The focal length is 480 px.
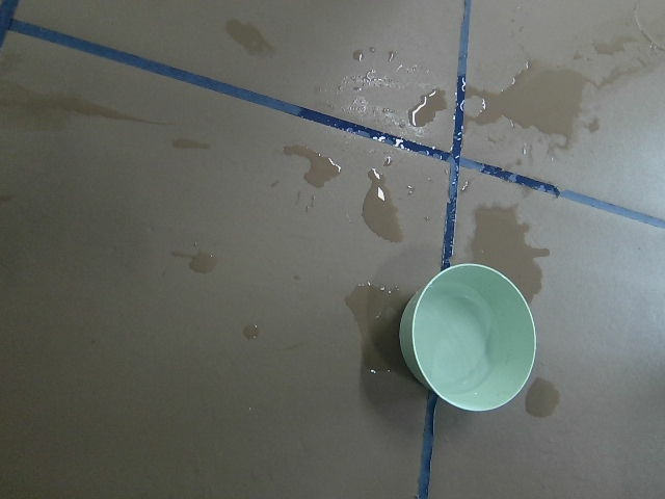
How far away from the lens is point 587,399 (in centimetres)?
47.7

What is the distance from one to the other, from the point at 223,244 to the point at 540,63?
0.410m

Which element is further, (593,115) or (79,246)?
(593,115)

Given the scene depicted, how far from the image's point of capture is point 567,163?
52.6 cm

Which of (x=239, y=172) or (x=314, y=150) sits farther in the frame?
(x=314, y=150)

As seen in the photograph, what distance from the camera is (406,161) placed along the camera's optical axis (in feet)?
1.501

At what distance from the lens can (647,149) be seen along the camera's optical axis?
22.58 inches

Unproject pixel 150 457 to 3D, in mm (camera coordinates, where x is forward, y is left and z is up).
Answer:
(341, 129, -145)

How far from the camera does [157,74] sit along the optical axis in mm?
393

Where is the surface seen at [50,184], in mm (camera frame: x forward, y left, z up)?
(352, 206, 49)

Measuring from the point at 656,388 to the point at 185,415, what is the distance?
477 mm

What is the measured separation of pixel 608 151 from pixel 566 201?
0.095 metres

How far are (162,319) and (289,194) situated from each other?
143 mm

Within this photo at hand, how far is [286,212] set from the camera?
0.408 meters

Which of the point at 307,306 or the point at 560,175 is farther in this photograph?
the point at 560,175

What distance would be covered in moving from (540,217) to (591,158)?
0.358 feet

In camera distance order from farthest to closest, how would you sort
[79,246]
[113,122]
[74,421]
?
[113,122], [79,246], [74,421]

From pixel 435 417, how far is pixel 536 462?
113 millimetres

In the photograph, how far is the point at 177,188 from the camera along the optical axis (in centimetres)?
38.2

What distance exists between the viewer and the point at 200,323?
14.53 inches

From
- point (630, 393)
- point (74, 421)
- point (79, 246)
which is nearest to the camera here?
point (74, 421)

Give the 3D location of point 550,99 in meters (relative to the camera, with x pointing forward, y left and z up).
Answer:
(0.535, -0.241, 0.170)

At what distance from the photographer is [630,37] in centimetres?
60.1
